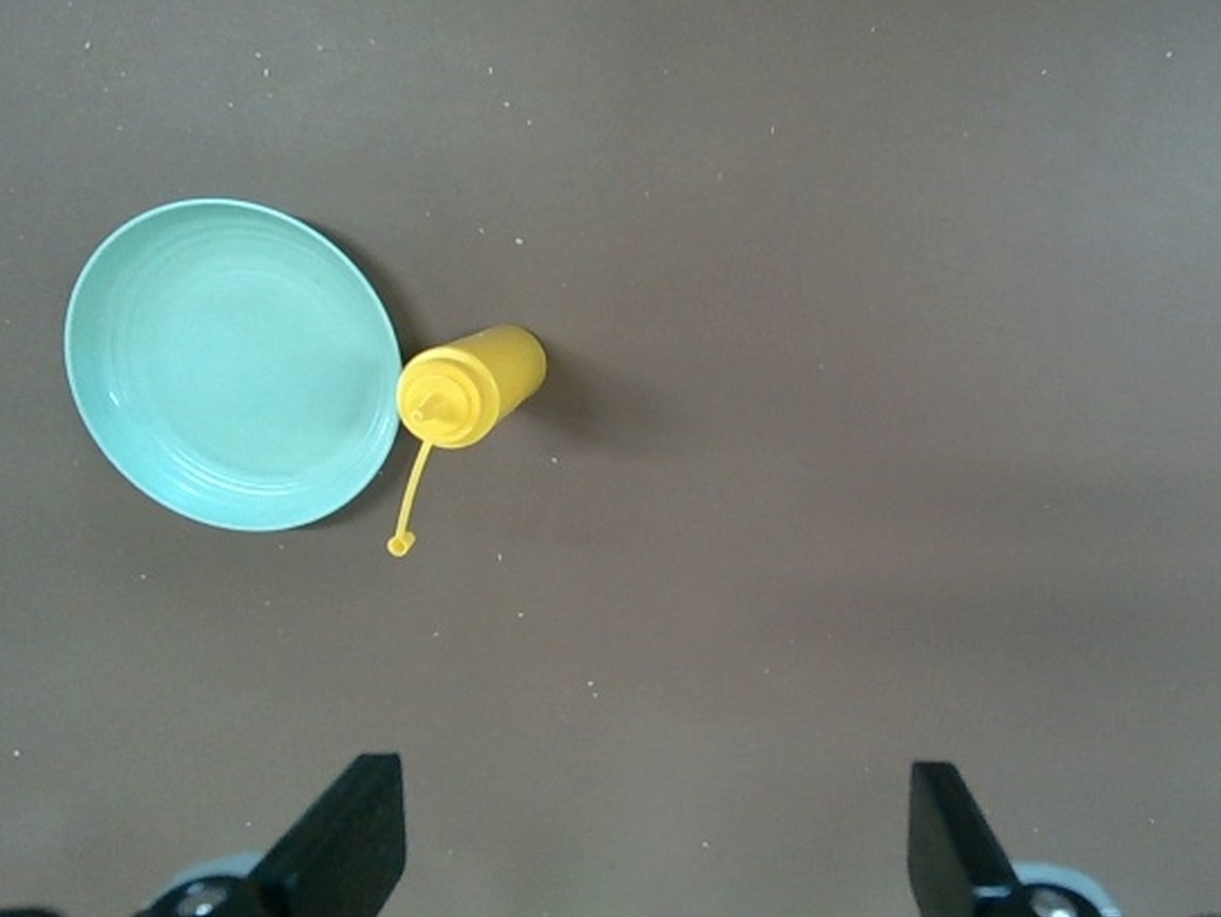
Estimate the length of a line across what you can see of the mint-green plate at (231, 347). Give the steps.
True size: about 19.7 cm
Edges: (232, 202), (232, 528)
Size in pixels = 528 - 202 = 326 px
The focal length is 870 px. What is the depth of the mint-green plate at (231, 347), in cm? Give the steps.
Depth = focal length * true size / size in pixels = 870 * 19.7 / 326 = 52.6 cm
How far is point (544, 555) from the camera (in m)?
0.567
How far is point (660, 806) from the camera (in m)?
0.615
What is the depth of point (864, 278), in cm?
52.3
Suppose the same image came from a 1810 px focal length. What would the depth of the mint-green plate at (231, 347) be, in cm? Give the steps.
Depth = focal length * true size / size in pixels = 1810 * 19.7 / 326 = 109.4 cm
